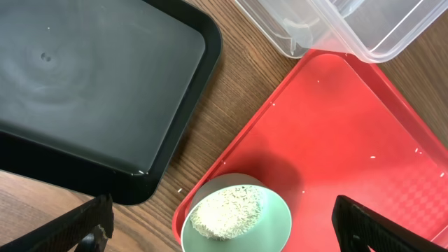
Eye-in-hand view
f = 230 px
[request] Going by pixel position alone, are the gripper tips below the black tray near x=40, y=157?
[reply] yes
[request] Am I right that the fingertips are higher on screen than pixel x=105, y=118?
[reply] no
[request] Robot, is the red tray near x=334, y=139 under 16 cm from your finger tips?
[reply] no
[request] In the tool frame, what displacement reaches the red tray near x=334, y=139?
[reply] right by 13.5 cm, then down by 6.4 cm, then forward by 17.2 cm
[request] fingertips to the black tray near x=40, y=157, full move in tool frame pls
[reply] left by 17.5 cm, then down by 4.8 cm, then forward by 10.8 cm
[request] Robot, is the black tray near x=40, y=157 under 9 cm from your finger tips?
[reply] no
